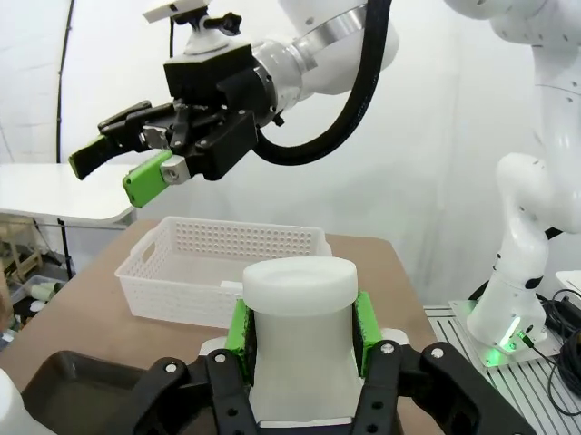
Which of these two is further from the camera: point (24, 260), point (121, 80)? Return JSON. -> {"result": "point (24, 260)"}
Estimate the distance between the camera and point (432, 252). Measure in meters. Return JSON. -> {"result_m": 1.56}
What is the distance between the camera and point (443, 213), in meters? Return JSON. -> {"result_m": 1.49}
Tell me: point (76, 394) or point (246, 179), which is nearer the camera? Return JSON. -> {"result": "point (76, 394)"}
Checking: how far is point (74, 379) from my camera right now, in meters? Return JSON. -> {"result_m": 0.28}
